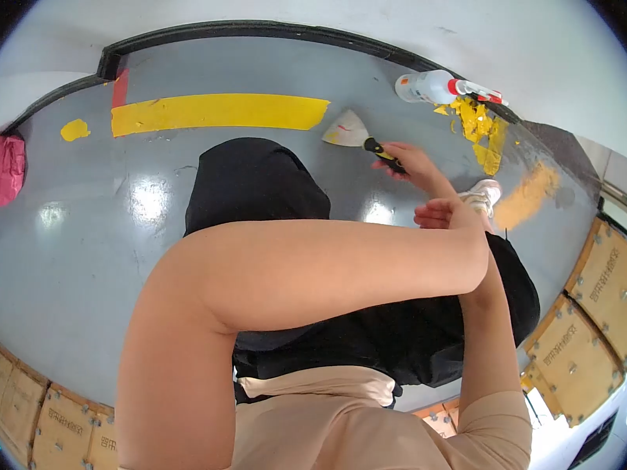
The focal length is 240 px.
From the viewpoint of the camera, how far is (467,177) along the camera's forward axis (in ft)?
2.020

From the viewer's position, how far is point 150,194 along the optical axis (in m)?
0.504

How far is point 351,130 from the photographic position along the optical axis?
1.571 ft

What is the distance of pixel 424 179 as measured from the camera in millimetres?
381

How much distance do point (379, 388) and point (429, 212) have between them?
0.277 m

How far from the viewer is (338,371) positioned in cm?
30.3

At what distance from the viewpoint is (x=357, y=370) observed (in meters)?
0.310

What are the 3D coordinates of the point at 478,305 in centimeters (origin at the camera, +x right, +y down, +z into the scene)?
(22.3, 9.1, 25.9)

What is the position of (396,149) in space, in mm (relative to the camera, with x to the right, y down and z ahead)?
(156, -163, 416)

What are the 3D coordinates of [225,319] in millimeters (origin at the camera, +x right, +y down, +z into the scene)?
(-49, 47, 122)

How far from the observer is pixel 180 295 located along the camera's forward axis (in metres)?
0.112

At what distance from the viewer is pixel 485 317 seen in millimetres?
243

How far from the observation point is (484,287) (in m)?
0.263
